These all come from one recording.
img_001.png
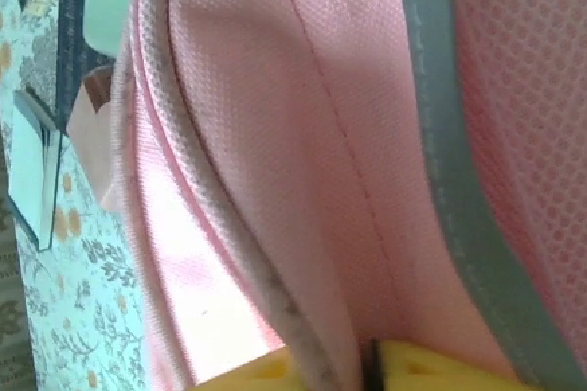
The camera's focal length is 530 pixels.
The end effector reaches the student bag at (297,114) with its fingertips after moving 1 centimetre to the left, 4 centimetres up and 2 centimetres forward.
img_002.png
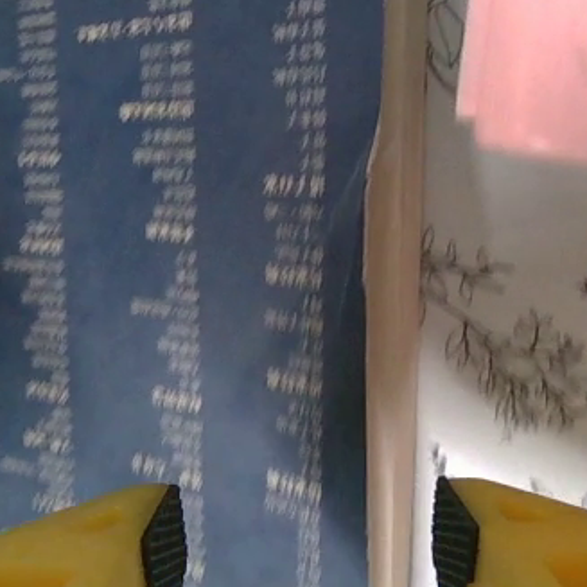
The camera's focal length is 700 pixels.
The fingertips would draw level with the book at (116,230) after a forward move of 5 centimetres.
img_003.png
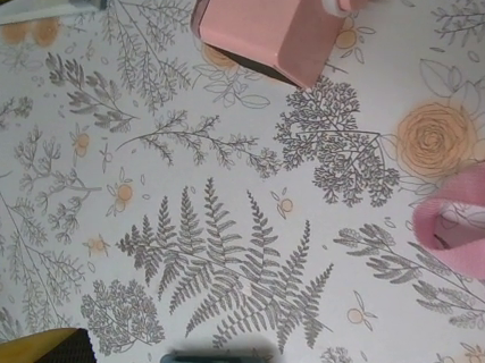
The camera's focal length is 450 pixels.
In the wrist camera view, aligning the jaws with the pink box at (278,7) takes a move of 1 centimetre to the left and 6 centimetres up.
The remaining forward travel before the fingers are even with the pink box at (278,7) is 16 centimetres.
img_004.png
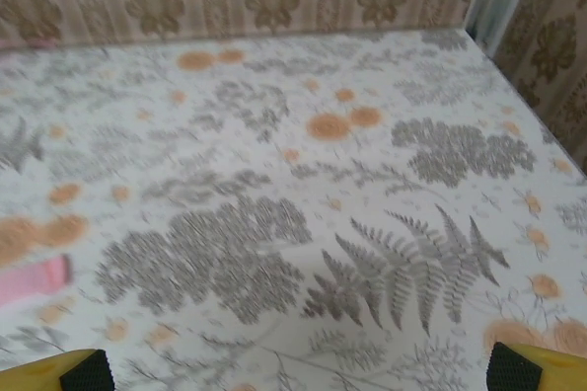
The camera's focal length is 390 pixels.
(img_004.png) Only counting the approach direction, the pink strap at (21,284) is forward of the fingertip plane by 15 centimetres.
